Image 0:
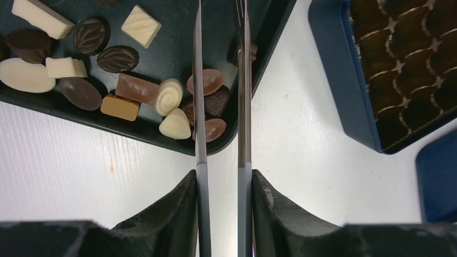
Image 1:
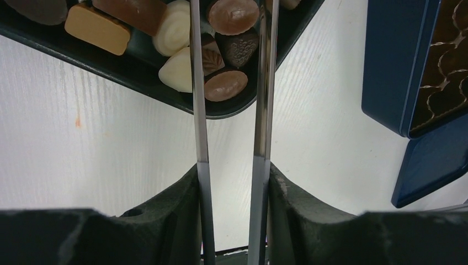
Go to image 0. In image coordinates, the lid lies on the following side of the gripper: right.
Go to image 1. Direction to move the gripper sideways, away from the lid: left.
